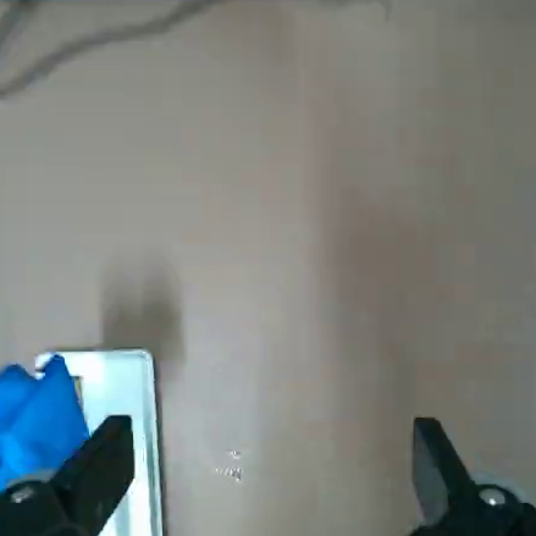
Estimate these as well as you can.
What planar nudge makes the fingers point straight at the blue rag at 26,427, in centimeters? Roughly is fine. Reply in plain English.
Depth aside, aligning with the blue rag at 26,427 needs a move of 16cm to the left and 6cm down.
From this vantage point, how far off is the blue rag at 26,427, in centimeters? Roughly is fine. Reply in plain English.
Measured from the camera, the blue rag at 26,427 is 29cm away.
